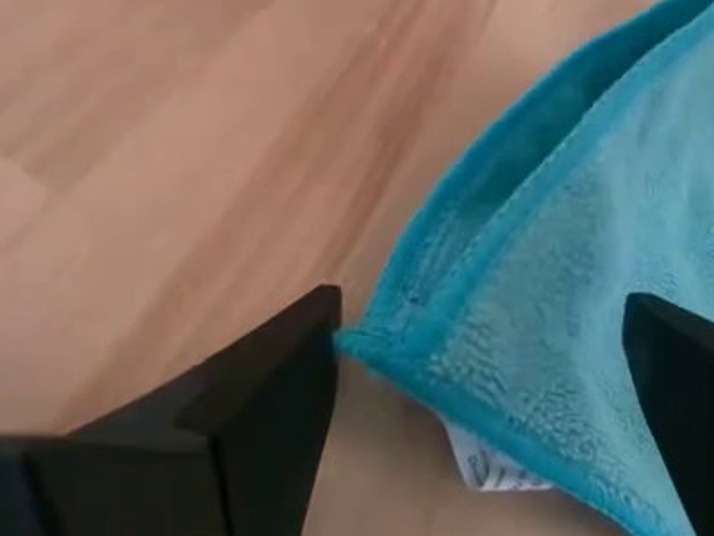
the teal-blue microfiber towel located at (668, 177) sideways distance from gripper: Right 6.2 cm.
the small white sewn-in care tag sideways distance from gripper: Right 0.3 cm.
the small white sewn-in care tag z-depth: 10.8 cm.
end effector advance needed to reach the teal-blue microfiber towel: 6.8 cm.
